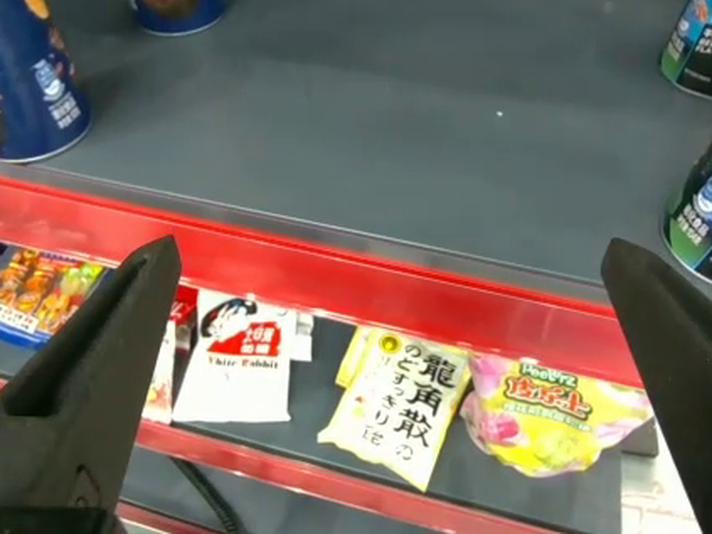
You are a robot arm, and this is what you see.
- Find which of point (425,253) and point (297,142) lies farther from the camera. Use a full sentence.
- Measured from the camera, the farther of point (425,253) and point (297,142) is point (297,142).
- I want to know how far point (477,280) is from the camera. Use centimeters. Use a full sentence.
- The z-distance from the camera to point (477,280) is 26.5 centimeters.
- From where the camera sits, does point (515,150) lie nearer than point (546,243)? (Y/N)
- N
